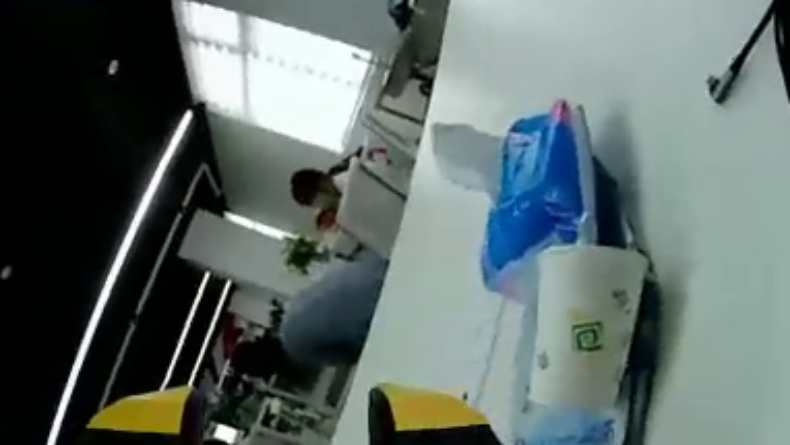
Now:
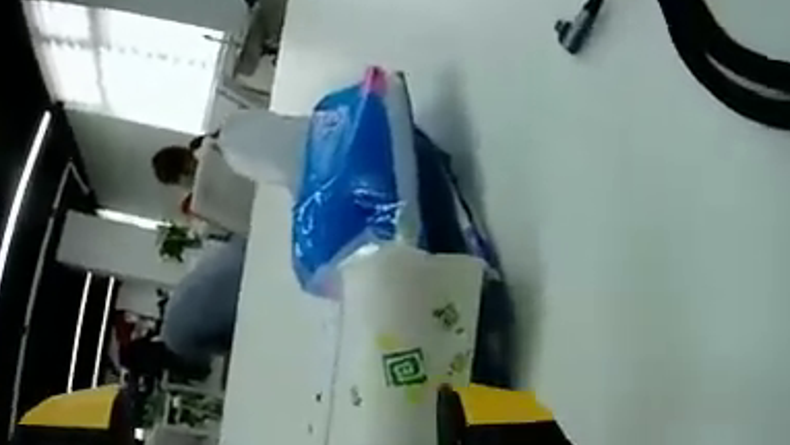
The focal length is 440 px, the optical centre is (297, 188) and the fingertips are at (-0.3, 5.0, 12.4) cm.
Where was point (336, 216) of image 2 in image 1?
[529, 219]
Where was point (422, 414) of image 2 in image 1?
[598, 377]
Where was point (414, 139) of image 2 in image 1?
[593, 163]
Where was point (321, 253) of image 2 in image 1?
[510, 251]
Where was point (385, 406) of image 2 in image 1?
[570, 368]
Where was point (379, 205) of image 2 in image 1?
[565, 214]
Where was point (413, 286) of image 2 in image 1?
[599, 271]
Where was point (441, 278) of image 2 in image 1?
[619, 268]
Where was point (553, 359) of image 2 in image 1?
[689, 345]
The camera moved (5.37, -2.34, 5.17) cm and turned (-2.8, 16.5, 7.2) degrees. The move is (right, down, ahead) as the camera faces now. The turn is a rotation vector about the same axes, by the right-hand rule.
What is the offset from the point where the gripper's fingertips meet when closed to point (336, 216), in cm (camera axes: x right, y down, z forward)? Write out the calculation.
In image 1: (529, 219)
Lens distortion: too large to triangulate
Depth by eye: about 24.6 cm
Right of the camera = (x - centre x) * depth / focal length = (336 - 297) * 24.6 / 440 = 2.2 cm
Down from the camera = (y - centre y) * depth / focal length = (216 - 188) * 24.6 / 440 = 1.6 cm
From the fingertips = (right, down, depth) - fingertips = (2.2, 1.6, 24.6) - (-0.3, 5.0, 12.4) = (2.5, -3.4, 12.2) cm
Between the fingers? no
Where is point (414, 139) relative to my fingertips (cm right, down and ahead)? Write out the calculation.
In image 1: (593, 163)
Lens distortion: too large to triangulate
Depth by eye: about 25.4 cm
Right of the camera: about 7.0 cm
Down from the camera: about -2.9 cm
From the fingertips = (right, down, depth) - fingertips = (7.0, -2.9, 25.4) - (-0.3, 5.0, 12.4) = (7.3, -7.9, 13.0) cm
Between the fingers? no
